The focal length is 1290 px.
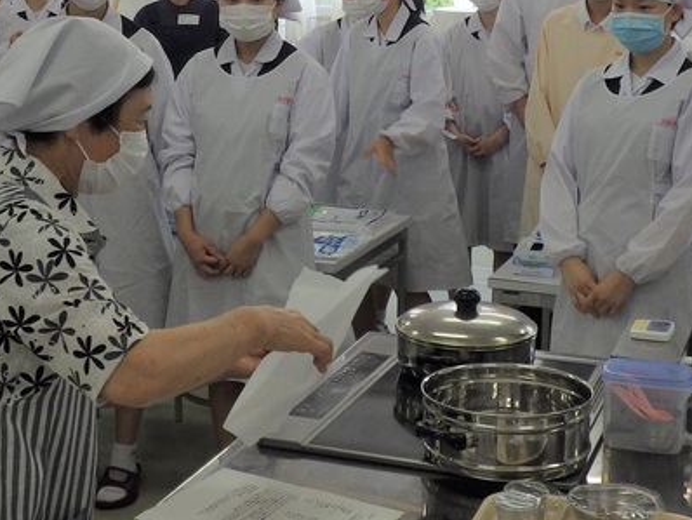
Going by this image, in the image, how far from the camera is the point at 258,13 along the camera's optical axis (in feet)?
11.3

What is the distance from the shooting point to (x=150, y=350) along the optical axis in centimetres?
149

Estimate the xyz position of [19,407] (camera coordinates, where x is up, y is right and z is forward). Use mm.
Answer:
(-183, -405, 1604)

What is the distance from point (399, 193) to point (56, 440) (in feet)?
9.33

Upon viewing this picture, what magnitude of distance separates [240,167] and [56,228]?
6.23 feet

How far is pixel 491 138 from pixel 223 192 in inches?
68.9

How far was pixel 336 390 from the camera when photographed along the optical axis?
2100 millimetres

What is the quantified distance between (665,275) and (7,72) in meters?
1.77

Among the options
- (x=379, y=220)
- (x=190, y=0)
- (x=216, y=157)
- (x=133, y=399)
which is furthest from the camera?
(x=190, y=0)

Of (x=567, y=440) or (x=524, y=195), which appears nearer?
(x=567, y=440)

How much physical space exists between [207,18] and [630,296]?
2.68 m

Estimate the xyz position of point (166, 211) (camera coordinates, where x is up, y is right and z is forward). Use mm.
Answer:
(139, -513, 3660)

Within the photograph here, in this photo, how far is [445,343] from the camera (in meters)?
1.99

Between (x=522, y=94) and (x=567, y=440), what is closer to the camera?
(x=567, y=440)

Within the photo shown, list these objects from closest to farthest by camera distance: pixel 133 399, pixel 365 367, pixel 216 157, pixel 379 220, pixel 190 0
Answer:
1. pixel 133 399
2. pixel 365 367
3. pixel 216 157
4. pixel 379 220
5. pixel 190 0

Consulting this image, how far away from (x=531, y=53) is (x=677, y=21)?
5.07 feet

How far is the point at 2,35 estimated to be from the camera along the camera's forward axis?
197 inches

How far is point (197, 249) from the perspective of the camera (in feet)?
11.2

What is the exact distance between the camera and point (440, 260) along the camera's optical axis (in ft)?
14.5

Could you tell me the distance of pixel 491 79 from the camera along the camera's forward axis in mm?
4865

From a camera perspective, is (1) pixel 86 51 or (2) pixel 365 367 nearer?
(1) pixel 86 51

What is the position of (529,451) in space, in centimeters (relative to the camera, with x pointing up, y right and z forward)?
(-25, 24, 171)

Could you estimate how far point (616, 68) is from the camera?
3043mm
